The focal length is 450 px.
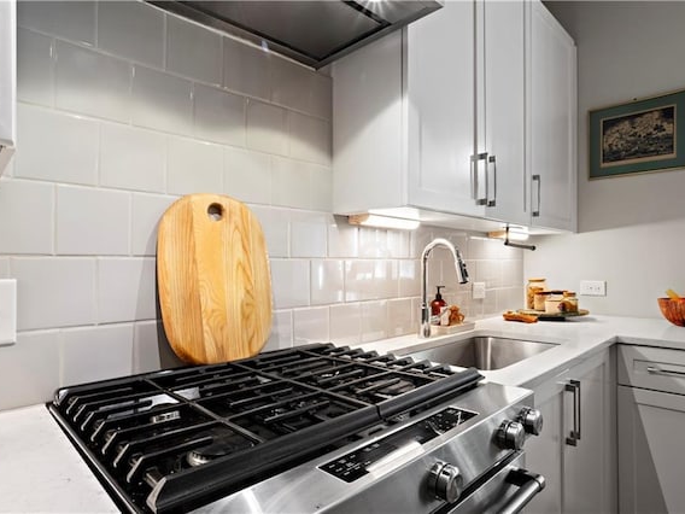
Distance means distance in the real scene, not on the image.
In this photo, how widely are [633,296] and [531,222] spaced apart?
34.7 inches

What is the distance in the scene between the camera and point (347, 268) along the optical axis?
1.54 meters

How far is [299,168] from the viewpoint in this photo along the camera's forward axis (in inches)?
55.3

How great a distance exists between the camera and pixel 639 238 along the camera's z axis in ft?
7.65

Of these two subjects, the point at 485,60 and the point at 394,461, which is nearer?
the point at 394,461

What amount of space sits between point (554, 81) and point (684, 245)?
1033mm

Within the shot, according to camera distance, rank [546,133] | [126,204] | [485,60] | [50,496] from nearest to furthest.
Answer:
[50,496], [126,204], [485,60], [546,133]

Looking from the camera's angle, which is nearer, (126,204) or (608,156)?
(126,204)

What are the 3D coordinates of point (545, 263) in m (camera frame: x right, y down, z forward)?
(1.19, 0.04, 2.63)

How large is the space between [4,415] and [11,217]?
14.8 inches

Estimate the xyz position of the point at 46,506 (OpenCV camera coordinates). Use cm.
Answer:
(-34, 29, 53)

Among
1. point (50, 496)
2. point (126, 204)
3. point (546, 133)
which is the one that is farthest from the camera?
point (546, 133)

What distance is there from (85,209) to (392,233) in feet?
3.42

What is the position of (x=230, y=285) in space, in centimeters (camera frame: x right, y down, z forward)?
(-28, 7, 115)

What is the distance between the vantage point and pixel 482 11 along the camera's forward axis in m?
1.61

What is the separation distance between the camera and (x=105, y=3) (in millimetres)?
1019

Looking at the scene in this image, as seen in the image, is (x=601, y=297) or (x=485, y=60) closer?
(x=485, y=60)

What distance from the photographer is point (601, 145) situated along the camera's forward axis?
96.2 inches

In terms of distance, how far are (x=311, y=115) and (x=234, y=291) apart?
639 mm

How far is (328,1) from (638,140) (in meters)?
2.01

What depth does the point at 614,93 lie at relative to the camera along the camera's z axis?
7.88 feet

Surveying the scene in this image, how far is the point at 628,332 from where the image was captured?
6.14ft

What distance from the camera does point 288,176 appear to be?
1374mm
